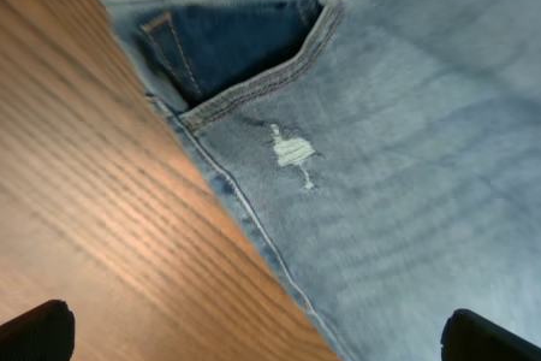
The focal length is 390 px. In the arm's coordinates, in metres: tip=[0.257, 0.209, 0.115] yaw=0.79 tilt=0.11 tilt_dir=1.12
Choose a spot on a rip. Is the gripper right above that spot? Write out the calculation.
Rip: pixel (292, 148)
Going straight down, the gripper lands at: (235, 162)
Gap right in the image ≈ 0.028 m
Gap up in the image ≈ 0.007 m
Image right, in the arm's axes = (cos(yaw), sin(yaw)) = (cos(0.79), sin(0.79)) = (0.704, 0.710)
Image up, in the arm's axes = (-sin(yaw), cos(yaw)) = (-0.710, 0.704)
Move = gap right × image right + gap up × image up = 0.028 × (0.704, 0.710) + 0.007 × (-0.710, 0.704) = (0.015, 0.025) m
Goal = tip + move = (0.257, 0.209) + (0.015, 0.025) = (0.272, 0.234) m
Distance to move = √(0.015² + 0.025²) = 0.029 m
Lined up (within 0.02 m)? 0.029 ≥ 0.02, so no
